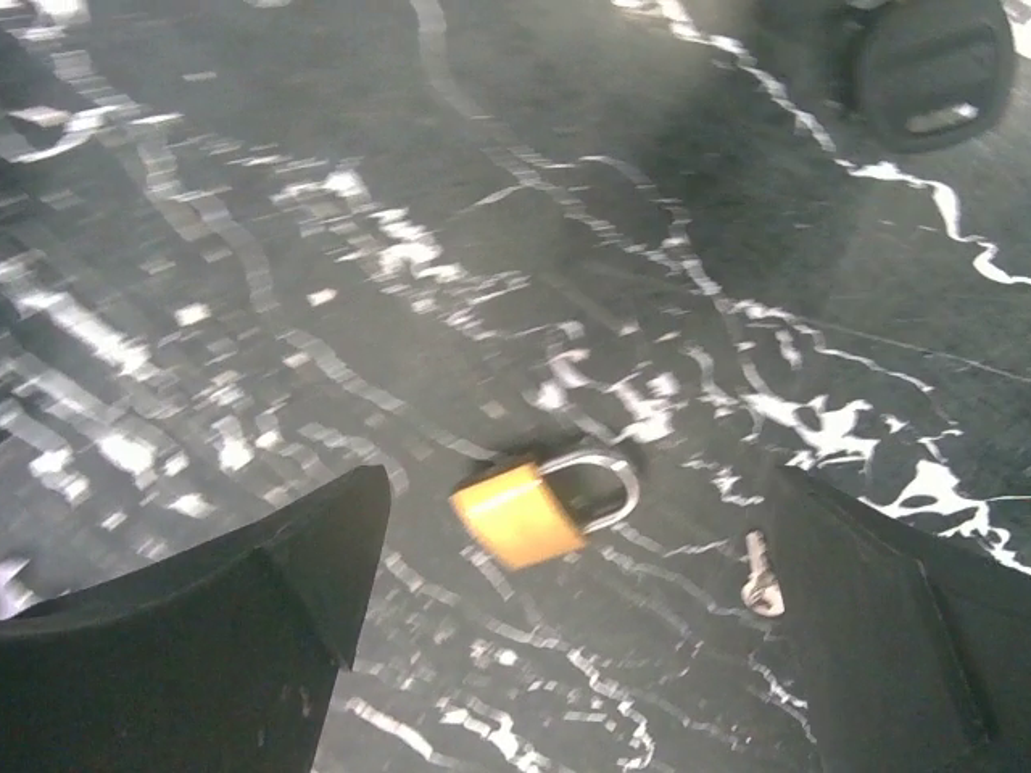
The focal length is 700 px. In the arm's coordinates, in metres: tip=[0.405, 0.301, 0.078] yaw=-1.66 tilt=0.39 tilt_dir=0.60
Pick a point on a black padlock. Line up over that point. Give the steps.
Black padlock: at (933, 60)
Going straight down, the gripper lands at: (607, 349)
Gap right in the image ≈ 0.064 m
Gap up in the image ≈ 0.078 m
Image right, in the arm's axes = (cos(yaw), sin(yaw)) = (cos(-1.66), sin(-1.66)) = (-0.089, -0.996)
Image up, in the arm's axes = (-sin(yaw), cos(yaw)) = (0.996, -0.089)
Move = gap right · image right + gap up · image up = 0.064 · (-0.089, -0.996) + 0.078 · (0.996, -0.089) = (0.072, -0.071) m
Goal = tip + move = (0.405, 0.301) + (0.072, -0.071) = (0.477, 0.230) m
Distance to move = √(0.072² + (-0.071)²) = 0.101 m
Already lined up (within 0.02 m)? 0.101 ≥ 0.02, so no
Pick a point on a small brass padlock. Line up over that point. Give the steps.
Small brass padlock: at (521, 524)
Going straight down, the gripper lands at: (607, 349)
Gap right in the image ≈ -0.024 m
Gap up in the image ≈ -0.059 m
Image right, in the arm's axes = (cos(yaw), sin(yaw)) = (cos(-1.66), sin(-1.66)) = (-0.089, -0.996)
Image up, in the arm's axes = (-sin(yaw), cos(yaw)) = (0.996, -0.089)
Move = gap right · image right + gap up · image up = -0.024 · (-0.089, -0.996) + (-0.059) · (0.996, -0.089) = (-0.057, 0.029) m
Goal = tip + move = (0.405, 0.301) + (-0.057, 0.029) = (0.348, 0.330) m
Distance to move = √((-0.057)² + 0.029²) = 0.064 m
Already lined up (within 0.02 m)? 0.064 ≥ 0.02, so no
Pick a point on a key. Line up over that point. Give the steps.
Key: at (762, 596)
Going straight down, the gripper lands at: (607, 349)
Gap right in the image ≈ 0.055 m
Gap up in the image ≈ -0.088 m
Image right, in the arm's axes = (cos(yaw), sin(yaw)) = (cos(-1.66), sin(-1.66)) = (-0.089, -0.996)
Image up, in the arm's axes = (-sin(yaw), cos(yaw)) = (0.996, -0.089)
Move = gap right · image right + gap up · image up = 0.055 · (-0.089, -0.996) + (-0.088) · (0.996, -0.089) = (-0.093, -0.047) m
Goal = tip + move = (0.405, 0.301) + (-0.093, -0.047) = (0.312, 0.254) m
Distance to move = √((-0.093)² + (-0.047)²) = 0.104 m
Already lined up (within 0.02 m)? 0.104 ≥ 0.02, so no
